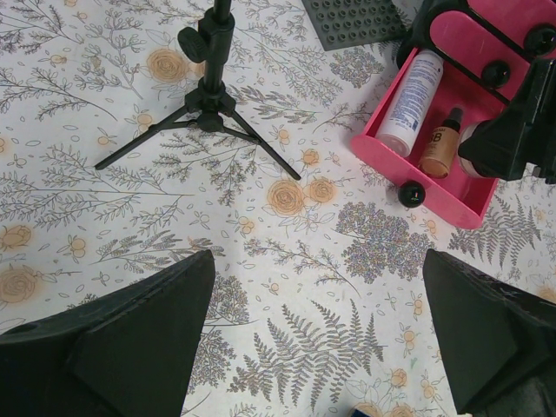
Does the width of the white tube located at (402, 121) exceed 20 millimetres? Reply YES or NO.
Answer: YES
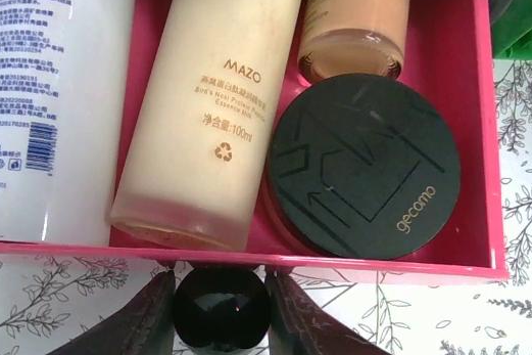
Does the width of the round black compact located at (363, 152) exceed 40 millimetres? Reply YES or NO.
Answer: YES
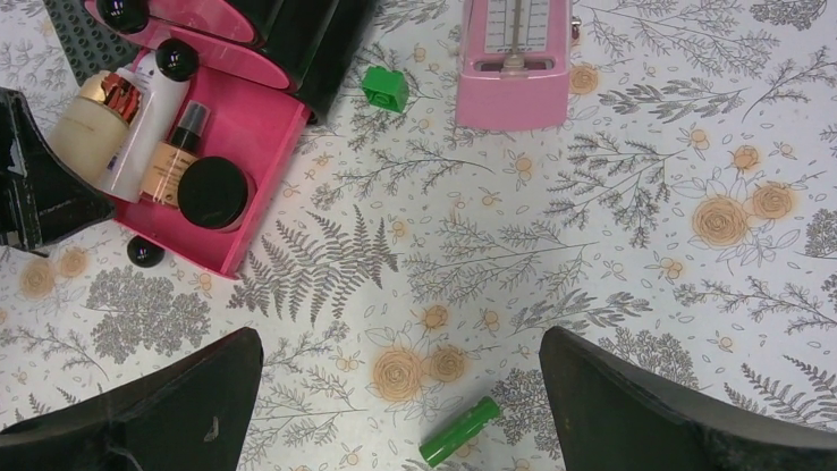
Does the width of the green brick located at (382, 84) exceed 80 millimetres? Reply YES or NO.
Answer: NO
